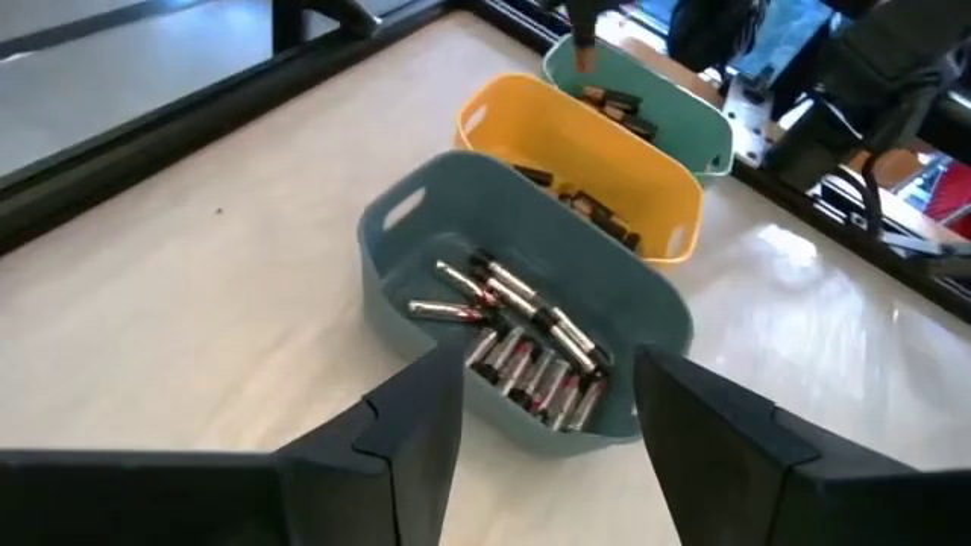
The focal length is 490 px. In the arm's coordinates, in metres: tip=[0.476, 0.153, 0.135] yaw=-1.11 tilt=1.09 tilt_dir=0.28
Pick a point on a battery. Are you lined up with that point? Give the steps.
Battery: at (422, 310)
Where the gripper would land if it went straight down: (414, 518)
Gap right in the image ≈ -0.009 m
Gap up in the image ≈ 0.095 m
Image right, in the arm's axes = (cos(yaw), sin(yaw)) = (cos(-1.11), sin(-1.11)) = (0.445, -0.896)
Image up, in the arm's axes = (-sin(yaw), cos(yaw)) = (0.896, 0.445)
Move = gap right * image right + gap up * image up = -0.009 * (0.445, -0.896) + 0.095 * (0.896, 0.445) = (0.081, 0.050) m
Target = tip + move = (0.476, 0.153) + (0.081, 0.050) = (0.557, 0.203) m
Length of the move = sqrt(0.081^2 + 0.050^2) = 0.095 m
Lined up (within 0.02 m)? 0.095 >= 0.02, so no
